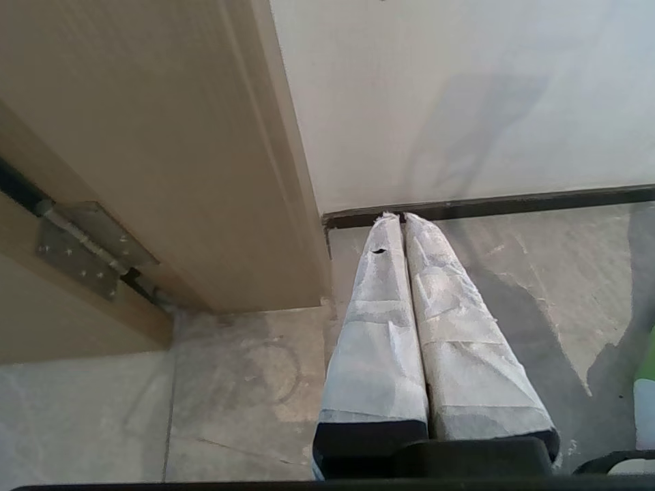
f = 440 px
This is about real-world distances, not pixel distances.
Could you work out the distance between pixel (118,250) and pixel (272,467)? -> around 37.0 cm
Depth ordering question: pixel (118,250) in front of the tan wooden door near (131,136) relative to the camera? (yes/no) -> no
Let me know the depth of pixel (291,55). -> around 50.2 cm
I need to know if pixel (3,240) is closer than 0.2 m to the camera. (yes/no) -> no
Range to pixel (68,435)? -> around 70.3 cm
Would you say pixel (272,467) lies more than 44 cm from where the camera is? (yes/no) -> yes
